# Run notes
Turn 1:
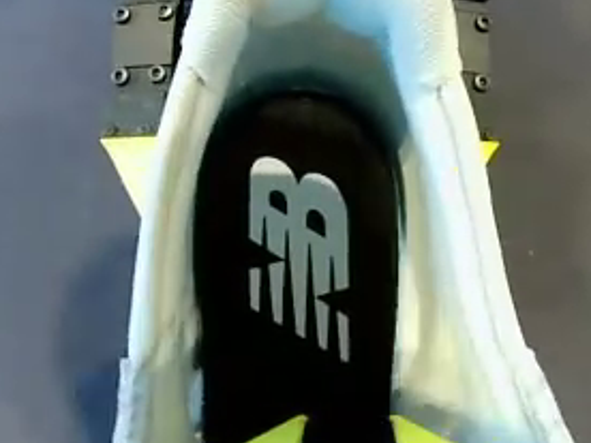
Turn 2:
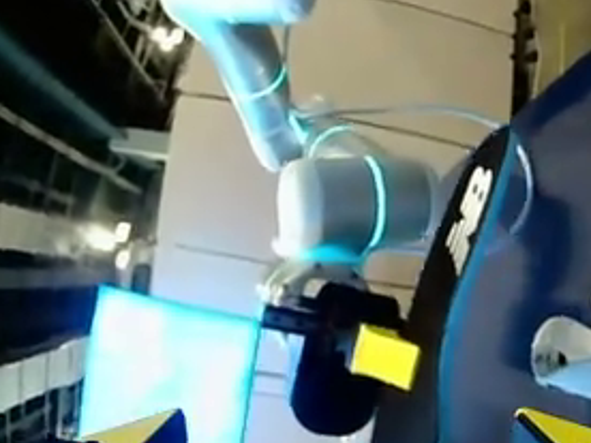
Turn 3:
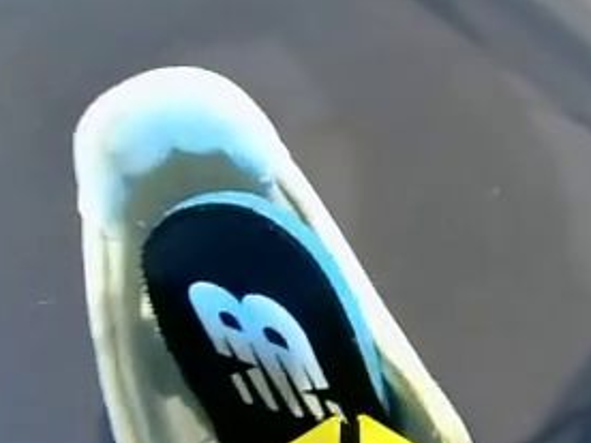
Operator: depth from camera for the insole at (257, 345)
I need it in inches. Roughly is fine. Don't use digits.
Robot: five inches
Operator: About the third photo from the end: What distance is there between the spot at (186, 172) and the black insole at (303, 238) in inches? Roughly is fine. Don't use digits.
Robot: two inches
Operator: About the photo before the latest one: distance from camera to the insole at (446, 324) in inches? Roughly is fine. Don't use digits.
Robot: seven inches
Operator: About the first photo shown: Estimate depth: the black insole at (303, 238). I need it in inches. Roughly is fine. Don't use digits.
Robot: five inches
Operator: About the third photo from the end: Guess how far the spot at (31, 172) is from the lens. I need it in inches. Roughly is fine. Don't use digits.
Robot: seven inches
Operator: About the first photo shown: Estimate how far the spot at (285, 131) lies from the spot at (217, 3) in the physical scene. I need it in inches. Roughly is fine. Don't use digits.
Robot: two inches
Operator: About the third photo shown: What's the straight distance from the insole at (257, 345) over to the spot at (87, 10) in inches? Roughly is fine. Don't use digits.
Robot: ten inches
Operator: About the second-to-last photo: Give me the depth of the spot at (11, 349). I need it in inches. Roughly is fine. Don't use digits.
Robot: one hundred eighty-seven inches
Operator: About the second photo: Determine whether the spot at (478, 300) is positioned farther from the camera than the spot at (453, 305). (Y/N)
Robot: Y
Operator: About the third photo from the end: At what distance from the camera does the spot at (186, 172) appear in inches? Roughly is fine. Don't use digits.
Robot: four inches
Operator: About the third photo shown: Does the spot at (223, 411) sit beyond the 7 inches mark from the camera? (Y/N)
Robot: N
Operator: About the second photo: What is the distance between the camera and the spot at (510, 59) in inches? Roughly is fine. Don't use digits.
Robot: ninety-four inches
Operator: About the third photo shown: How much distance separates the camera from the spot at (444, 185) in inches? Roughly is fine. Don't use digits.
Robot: nine inches
